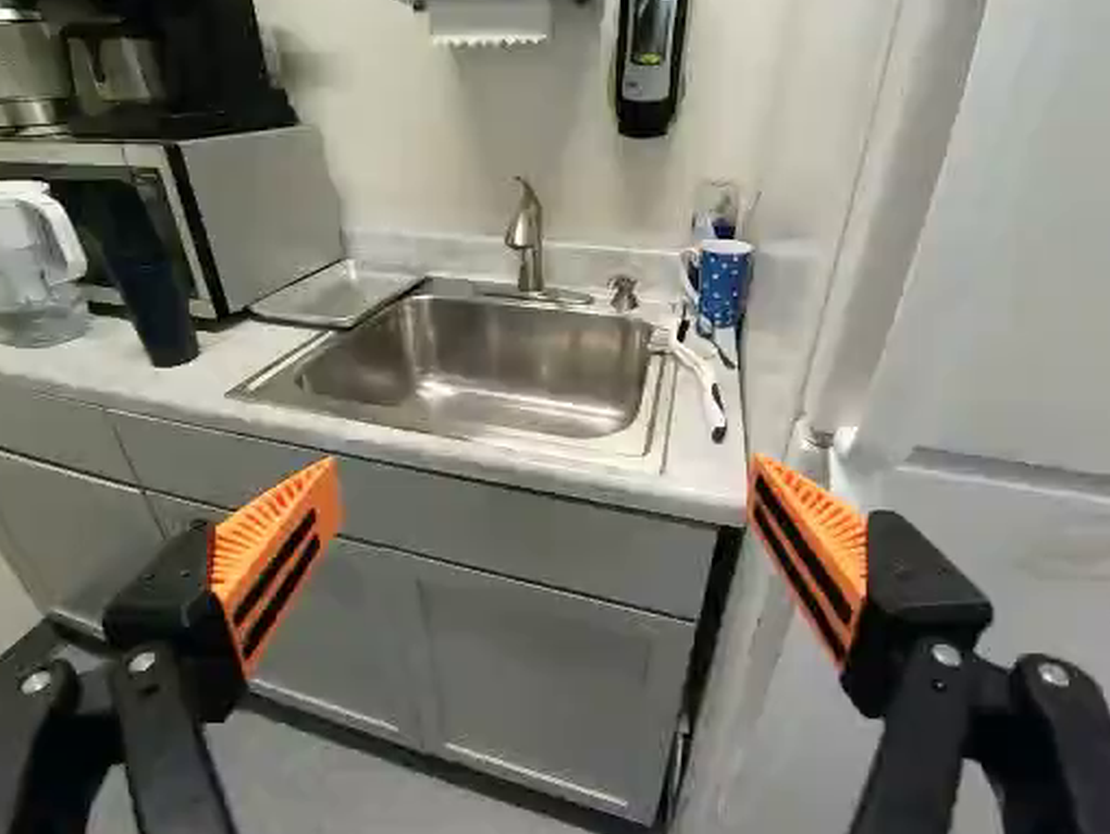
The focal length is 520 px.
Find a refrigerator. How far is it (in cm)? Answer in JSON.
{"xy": [982, 325], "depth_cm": 27.4}
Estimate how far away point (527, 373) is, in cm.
101.2
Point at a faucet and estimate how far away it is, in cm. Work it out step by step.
Location: (527, 223)
Endpoints: (521, 177), (526, 292)
Apparent size = √((526 − 521)² + (292 − 177)²) = 115 px
True size ≈ 21.1 cm
Depth = focal length × true size / apparent size = 520 × 21.1 / 115 = 95.4 cm
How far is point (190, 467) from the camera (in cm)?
74.2
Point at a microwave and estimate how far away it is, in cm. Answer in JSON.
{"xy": [242, 210], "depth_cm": 89.1}
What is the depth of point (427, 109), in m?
1.02
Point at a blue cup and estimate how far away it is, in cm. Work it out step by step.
Location: (725, 260)
Endpoints: (713, 325), (719, 240)
Apparent size = √((719 − 713)² + (325 − 240)²) = 85 px
True size ≈ 14.1 cm
Depth = focal length × true size / apparent size = 520 × 14.1 / 85 = 86.3 cm
